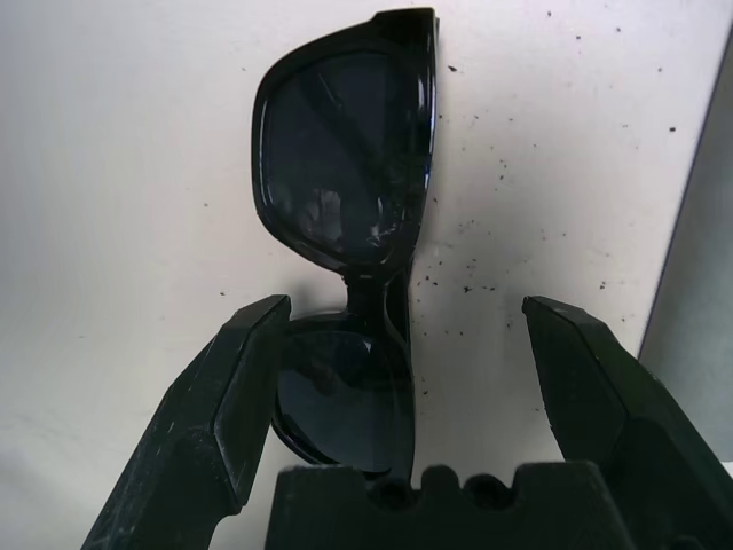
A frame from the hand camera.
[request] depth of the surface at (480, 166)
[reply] 14.1cm
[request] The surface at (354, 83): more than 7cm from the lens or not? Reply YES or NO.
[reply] YES
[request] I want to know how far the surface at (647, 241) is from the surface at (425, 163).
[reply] 8.3cm
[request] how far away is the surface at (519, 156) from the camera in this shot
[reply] 14.0cm
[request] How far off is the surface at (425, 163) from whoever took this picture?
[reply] 12.2cm
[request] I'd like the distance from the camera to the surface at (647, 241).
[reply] 14.7cm
